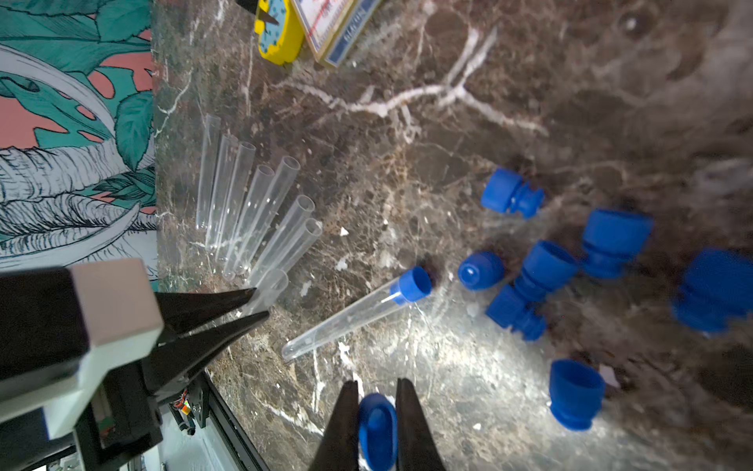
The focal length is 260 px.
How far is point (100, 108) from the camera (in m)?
0.55
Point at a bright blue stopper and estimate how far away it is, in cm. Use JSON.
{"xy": [482, 269], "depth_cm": 10.7}
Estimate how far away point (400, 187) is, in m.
0.15
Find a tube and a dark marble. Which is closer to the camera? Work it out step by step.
Tube: pixel (210, 144), depth ≈ 34.4 cm
Dark marble: pixel (602, 99), depth ≈ 9.4 cm
Compare the depths: 9.4 < 34.4
Closer: dark marble
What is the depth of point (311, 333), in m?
0.21
